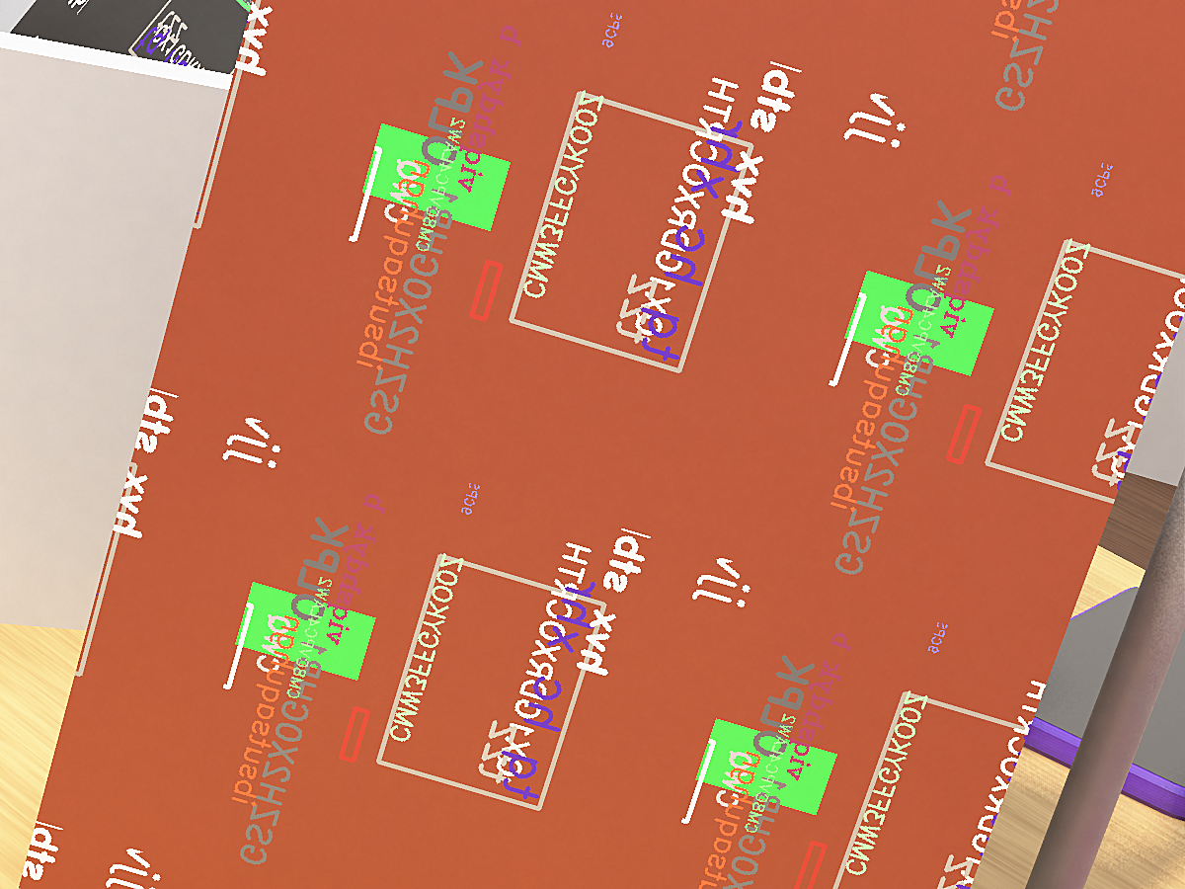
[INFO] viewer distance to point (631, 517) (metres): 0.471
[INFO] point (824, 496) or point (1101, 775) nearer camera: point (824, 496)
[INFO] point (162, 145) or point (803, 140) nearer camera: point (803, 140)
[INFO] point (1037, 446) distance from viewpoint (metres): 0.464
